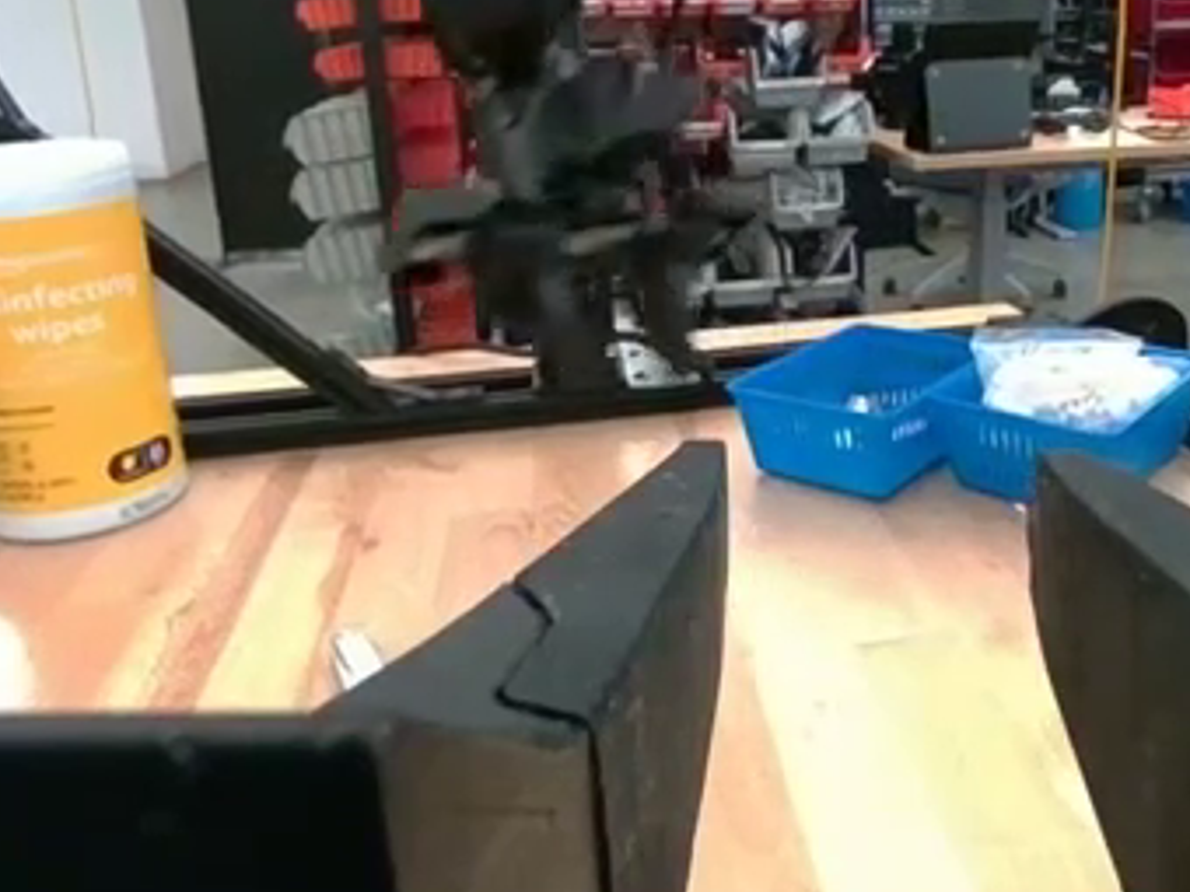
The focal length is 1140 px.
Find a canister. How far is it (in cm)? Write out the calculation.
Position in the image: (43, 341)
Edges: (13, 145), (91, 532)
Size in the image = sqrt((91 - 13)^2 + (532 - 145)^2) = 395 px
Actual size: about 21.5 cm
Depth = focal length * actual size / size in the image = 1140 * 21.5 / 395 = 62.1 cm
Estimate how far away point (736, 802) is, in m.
0.405
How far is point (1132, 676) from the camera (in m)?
0.081
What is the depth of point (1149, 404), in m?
0.607
